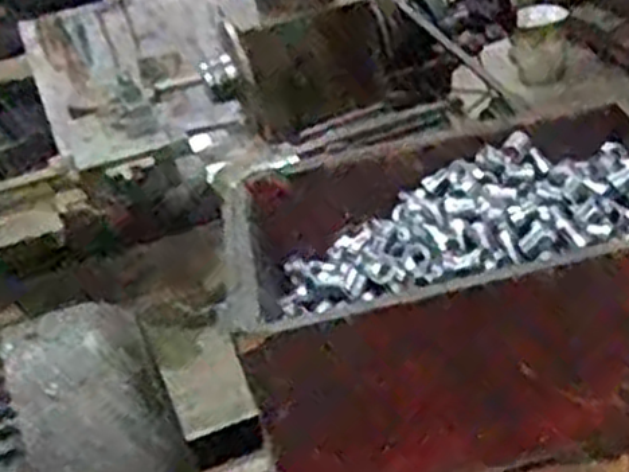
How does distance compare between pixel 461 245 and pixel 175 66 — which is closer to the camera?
pixel 461 245

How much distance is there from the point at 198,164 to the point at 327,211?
1.908ft

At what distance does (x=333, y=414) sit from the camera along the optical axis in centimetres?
63.4

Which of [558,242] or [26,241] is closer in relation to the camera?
[558,242]

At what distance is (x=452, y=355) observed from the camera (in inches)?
24.62

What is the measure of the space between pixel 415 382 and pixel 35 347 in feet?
0.895

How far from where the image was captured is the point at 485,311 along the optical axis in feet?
2.003

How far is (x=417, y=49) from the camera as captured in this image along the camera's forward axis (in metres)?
1.373

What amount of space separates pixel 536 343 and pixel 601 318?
0.148 feet

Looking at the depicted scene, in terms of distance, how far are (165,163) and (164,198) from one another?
43mm

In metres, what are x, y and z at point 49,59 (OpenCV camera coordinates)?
(-0.692, -0.464, 2.841)

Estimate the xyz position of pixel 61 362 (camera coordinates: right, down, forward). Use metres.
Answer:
(-0.172, 0.089, 0.717)

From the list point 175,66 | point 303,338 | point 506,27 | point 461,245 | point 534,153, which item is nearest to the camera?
point 303,338

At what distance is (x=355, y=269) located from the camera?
0.723 metres

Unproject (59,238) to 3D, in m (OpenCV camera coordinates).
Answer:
(-0.311, 0.006, 1.306)

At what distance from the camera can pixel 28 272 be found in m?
1.325

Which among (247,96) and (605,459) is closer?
(605,459)

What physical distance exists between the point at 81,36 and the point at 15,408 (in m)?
2.313

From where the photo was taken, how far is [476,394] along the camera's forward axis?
63.9 cm

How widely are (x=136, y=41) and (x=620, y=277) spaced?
2469mm

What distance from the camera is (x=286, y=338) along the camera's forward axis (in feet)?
2.007

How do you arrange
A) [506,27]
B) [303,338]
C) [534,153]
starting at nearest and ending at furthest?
[303,338] → [534,153] → [506,27]

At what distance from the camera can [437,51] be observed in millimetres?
1355
